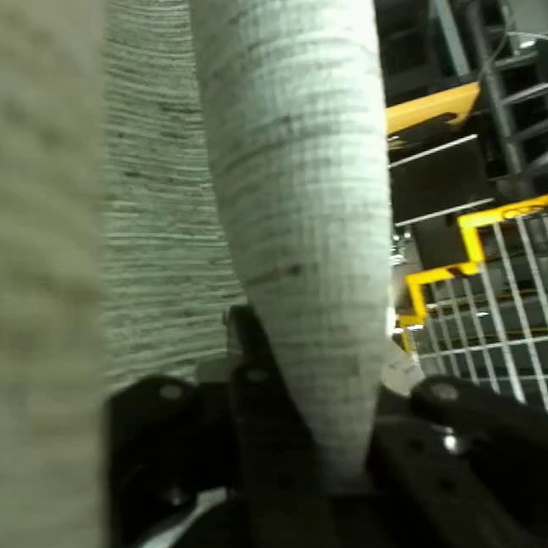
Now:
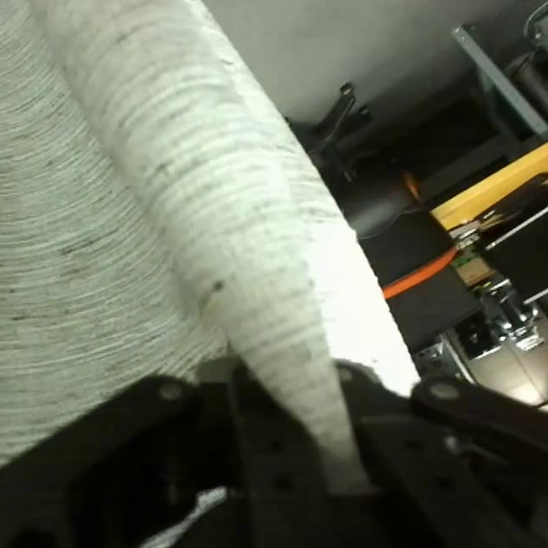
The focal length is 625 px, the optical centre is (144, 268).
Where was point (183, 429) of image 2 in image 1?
on the gripper
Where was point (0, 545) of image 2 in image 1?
on the gripper
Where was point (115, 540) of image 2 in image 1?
on the gripper
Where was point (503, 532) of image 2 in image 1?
on the gripper
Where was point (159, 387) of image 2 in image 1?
on the gripper
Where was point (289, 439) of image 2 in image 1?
on the gripper
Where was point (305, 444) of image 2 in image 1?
on the gripper
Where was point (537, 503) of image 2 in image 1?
on the gripper
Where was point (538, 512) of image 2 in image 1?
on the gripper
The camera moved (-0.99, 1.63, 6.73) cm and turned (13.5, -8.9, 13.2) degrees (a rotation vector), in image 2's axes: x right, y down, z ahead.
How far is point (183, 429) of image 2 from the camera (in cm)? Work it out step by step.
Same point in image 1: it moves with the camera, so can't triangulate
Depth ≈ 11.7 cm
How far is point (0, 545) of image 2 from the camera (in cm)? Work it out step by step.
Same point in image 1: it moves with the camera, so can't triangulate
Depth ≈ 8.4 cm
